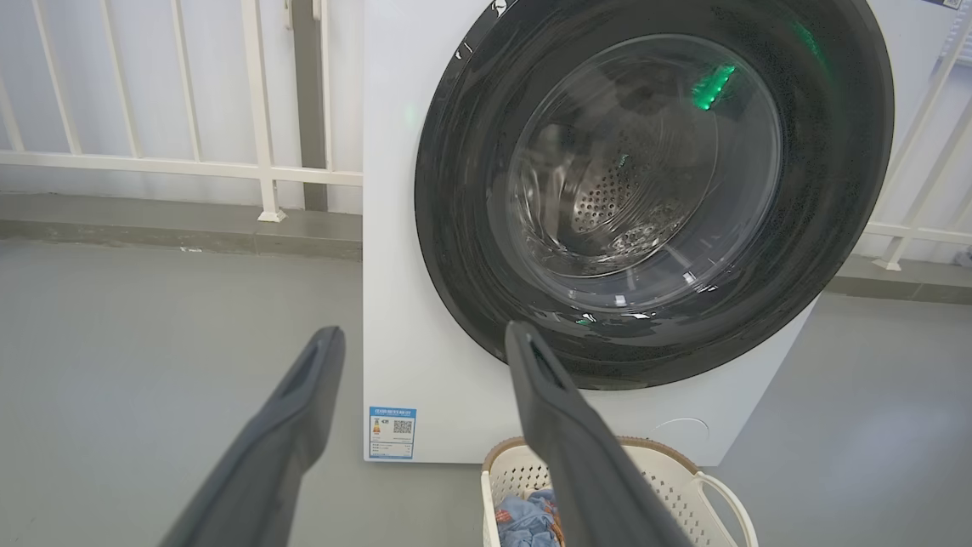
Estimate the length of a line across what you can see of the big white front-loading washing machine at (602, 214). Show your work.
Actual size ≈ 49.8 cm
Opposite edges: (365, 214), (868, 215)
Size in the image = √((868 − 365)² + (215 − 214)²) = 503 px
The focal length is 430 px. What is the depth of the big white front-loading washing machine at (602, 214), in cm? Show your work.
Depth = focal length × actual size / size in the image = 430 × 49.8 / 503 = 42.6 cm
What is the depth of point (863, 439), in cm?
73.7
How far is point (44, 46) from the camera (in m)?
0.93
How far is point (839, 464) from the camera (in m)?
0.68
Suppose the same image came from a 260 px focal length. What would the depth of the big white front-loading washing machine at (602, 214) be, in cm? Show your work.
Depth = focal length × actual size / size in the image = 260 × 49.8 / 503 = 25.7 cm
